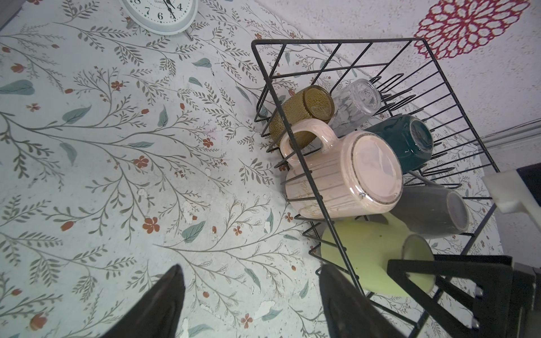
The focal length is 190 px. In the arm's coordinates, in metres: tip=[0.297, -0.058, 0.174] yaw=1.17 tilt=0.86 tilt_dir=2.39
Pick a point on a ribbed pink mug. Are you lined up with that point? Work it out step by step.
Ribbed pink mug: at (346, 181)
Where the gripper would land if lowered vertically: (209, 250)
Offset right in the picture ≈ 0.113 m
Offset up in the picture ≈ 0.065 m
Picture right, in the arm's axes = (cos(yaw), sin(yaw)) = (cos(1.17), sin(1.17)) = (0.390, 0.921)
Picture up, in the arm's axes = (-sin(yaw), cos(yaw)) = (-0.921, 0.390)
Move = offset right · picture right + offset up · picture up = 0.113 · (0.390, 0.921) + 0.065 · (-0.921, 0.390) = (-0.016, 0.129) m
Goal = tip + move = (0.297, -0.058) + (-0.016, 0.129) = (0.281, 0.071) m
Length of the move = √((-0.016)² + 0.129²) = 0.130 m
Lined up (within 0.02 m)? 0.130 ≥ 0.02, so no
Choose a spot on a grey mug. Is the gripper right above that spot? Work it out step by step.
Grey mug: at (430, 210)
Where the gripper would land if lowered vertically: (209, 250)
Offset right in the picture ≈ 0.277 m
Offset up in the picture ≈ 0.047 m
Picture right, in the arm's axes = (cos(yaw), sin(yaw)) = (cos(1.17), sin(1.17)) = (0.390, 0.921)
Picture up, in the arm's axes = (-sin(yaw), cos(yaw)) = (-0.921, 0.390)
Move = offset right · picture right + offset up · picture up = 0.277 · (0.390, 0.921) + 0.047 · (-0.921, 0.390) = (0.065, 0.273) m
Goal = tip + move = (0.297, -0.058) + (0.065, 0.273) = (0.362, 0.215) m
Length of the move = √(0.065² + 0.273²) = 0.281 m
Lined up (within 0.02 m)? 0.281 ≥ 0.02, so no
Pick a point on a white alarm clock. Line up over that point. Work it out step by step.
White alarm clock: at (159, 12)
Where the gripper would land if lowered vertically: (209, 250)
Offset right in the picture ≈ -0.095 m
Offset up in the picture ≈ 0.287 m
Picture right, in the arm's axes = (cos(yaw), sin(yaw)) = (cos(1.17), sin(1.17)) = (0.390, 0.921)
Picture up, in the arm's axes = (-sin(yaw), cos(yaw)) = (-0.921, 0.390)
Move = offset right · picture right + offset up · picture up = -0.095 · (0.390, 0.921) + 0.287 · (-0.921, 0.390) = (-0.301, 0.024) m
Goal = tip + move = (0.297, -0.058) + (-0.301, 0.024) = (-0.004, -0.034) m
Length of the move = √((-0.301)² + 0.024²) = 0.302 m
Already lined up (within 0.02 m)? 0.302 ≥ 0.02, so no
